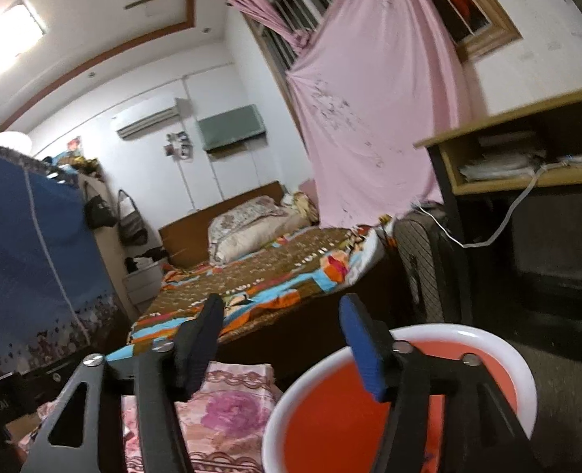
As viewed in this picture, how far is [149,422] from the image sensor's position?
1.85 inches

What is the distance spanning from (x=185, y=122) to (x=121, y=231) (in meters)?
1.408

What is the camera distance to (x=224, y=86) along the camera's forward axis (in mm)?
2560

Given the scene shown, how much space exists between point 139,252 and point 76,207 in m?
1.032

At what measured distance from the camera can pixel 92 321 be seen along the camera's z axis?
1.086 metres

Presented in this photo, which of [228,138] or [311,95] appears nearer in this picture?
[311,95]

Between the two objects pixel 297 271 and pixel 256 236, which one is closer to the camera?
pixel 297 271

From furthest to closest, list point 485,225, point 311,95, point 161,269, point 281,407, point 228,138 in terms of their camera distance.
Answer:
point 228,138
point 161,269
point 311,95
point 485,225
point 281,407

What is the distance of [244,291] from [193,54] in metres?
3.110

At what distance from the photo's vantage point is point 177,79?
7.822 ft

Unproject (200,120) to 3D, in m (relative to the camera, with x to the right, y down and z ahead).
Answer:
(-0.990, -1.290, 2.438)

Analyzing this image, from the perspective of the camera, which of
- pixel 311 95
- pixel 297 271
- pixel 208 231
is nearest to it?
pixel 297 271

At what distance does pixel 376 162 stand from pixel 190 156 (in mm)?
2065

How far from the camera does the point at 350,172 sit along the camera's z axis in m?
1.465

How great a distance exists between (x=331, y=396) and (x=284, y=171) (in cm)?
253.1

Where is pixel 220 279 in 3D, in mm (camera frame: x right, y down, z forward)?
(-439, 267, 1494)

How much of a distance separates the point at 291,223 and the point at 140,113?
207.6cm

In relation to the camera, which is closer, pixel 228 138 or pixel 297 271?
pixel 297 271

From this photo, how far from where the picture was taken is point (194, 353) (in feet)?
0.276

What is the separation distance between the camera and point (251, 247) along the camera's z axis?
200.2cm

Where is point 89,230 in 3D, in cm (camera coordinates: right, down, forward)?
(-160.1, -4.2, 151.8)

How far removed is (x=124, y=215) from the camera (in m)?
2.226

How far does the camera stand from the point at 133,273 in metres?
1.930
